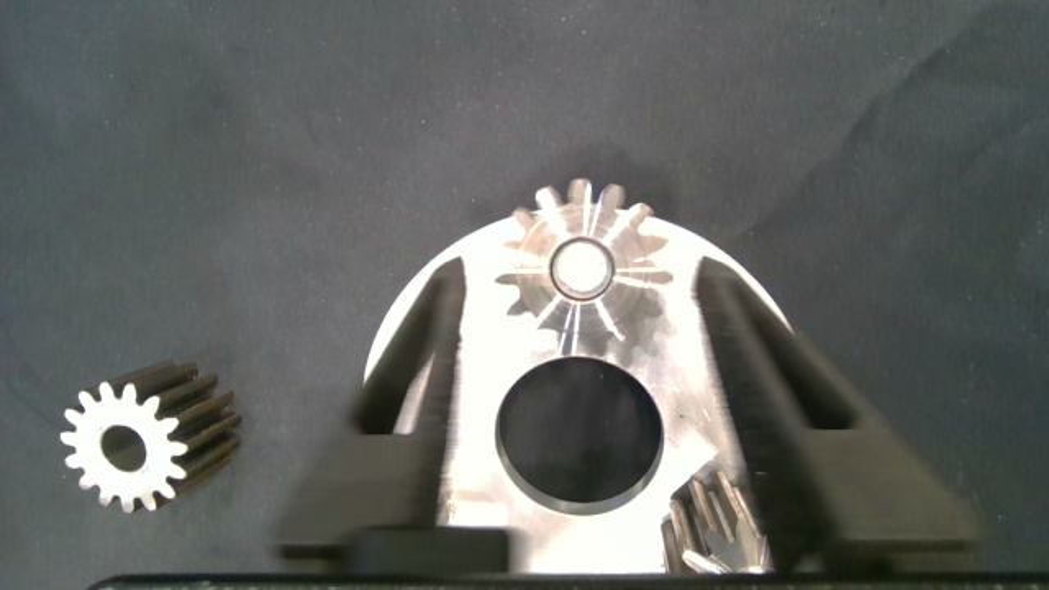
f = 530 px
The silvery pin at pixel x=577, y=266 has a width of 14 millimeters.
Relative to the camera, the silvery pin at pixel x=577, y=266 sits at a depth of 118 millimeters.
